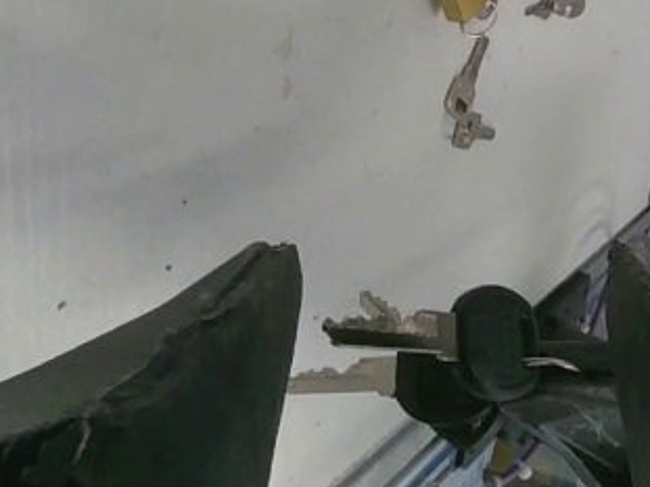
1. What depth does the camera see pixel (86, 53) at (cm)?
Pixel (86, 53) sits 19.9 cm from the camera.
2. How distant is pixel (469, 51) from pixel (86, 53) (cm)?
The real-world distance between pixel (86, 53) and pixel (469, 51) is approximately 20.0 cm.
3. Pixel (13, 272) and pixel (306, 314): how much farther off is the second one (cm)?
The difference in camera distance, pixel (306, 314) minus pixel (13, 272), is 11.1 cm.
